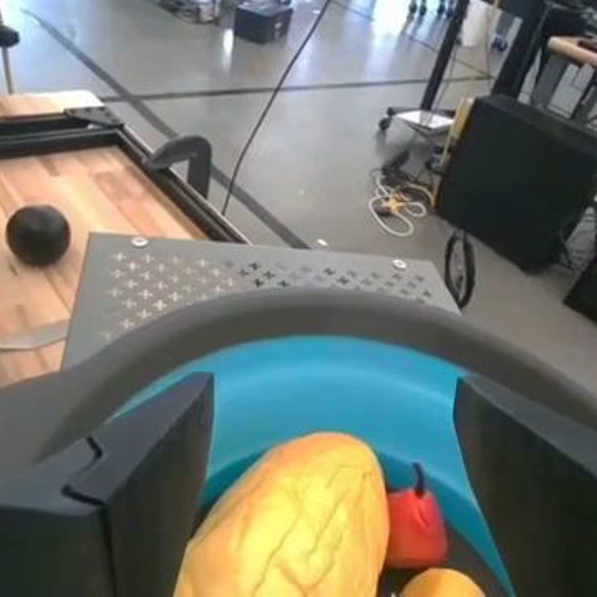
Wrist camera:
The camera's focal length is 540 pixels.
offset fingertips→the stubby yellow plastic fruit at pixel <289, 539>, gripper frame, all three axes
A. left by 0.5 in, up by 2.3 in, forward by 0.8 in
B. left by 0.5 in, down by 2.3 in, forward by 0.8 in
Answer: B. left by 0.5 in, down by 2.3 in, forward by 0.8 in
